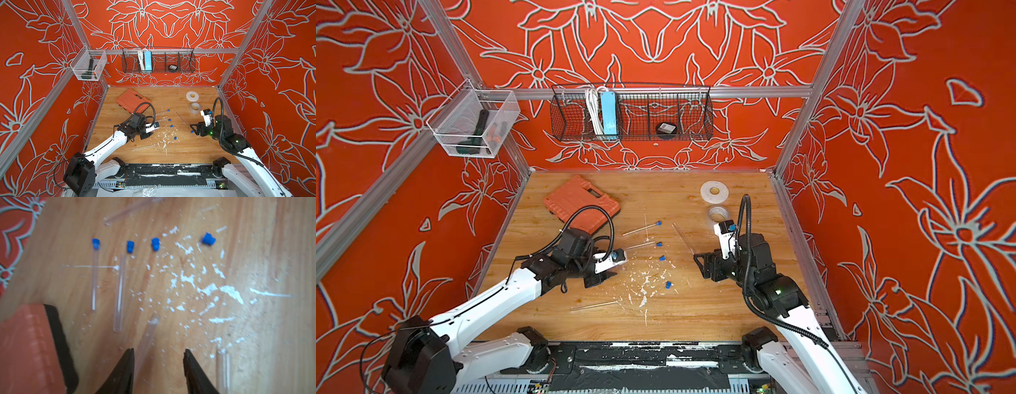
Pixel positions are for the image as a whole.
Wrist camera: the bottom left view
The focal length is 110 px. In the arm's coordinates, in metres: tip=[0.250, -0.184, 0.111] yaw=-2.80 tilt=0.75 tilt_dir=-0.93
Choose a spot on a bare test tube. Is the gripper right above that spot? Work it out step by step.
Bare test tube: pixel (147, 333)
Going straight down, the gripper lands at: (175, 338)
Error right in the picture ~ -0.051 m
Error up in the picture ~ 0.006 m
Picture right, in the arm's axes = (cos(yaw), sin(yaw)) = (cos(-2.80), sin(-2.80)) = (-0.942, -0.335)
Picture up, in the arm's axes = (-sin(yaw), cos(yaw)) = (0.335, -0.942)
Move = error right * picture right + error up * picture up = -0.051 * (-0.942, -0.335) + 0.006 * (0.335, -0.942) = (0.050, 0.011) m
Target = tip + move = (0.250, -0.184) + (0.050, 0.011) = (0.300, -0.173) m
Length of the move = sqrt(0.050**2 + 0.011**2) = 0.051 m
Lined up (within 0.02 m)? 0.051 >= 0.02, so no
